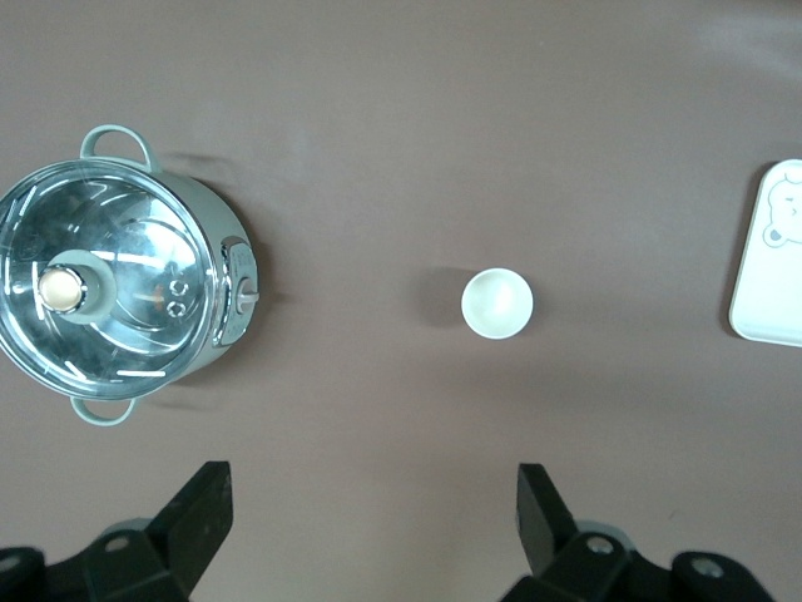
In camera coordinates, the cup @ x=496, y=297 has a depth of 54.7 cm.
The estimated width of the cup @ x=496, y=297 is 7.7 cm.
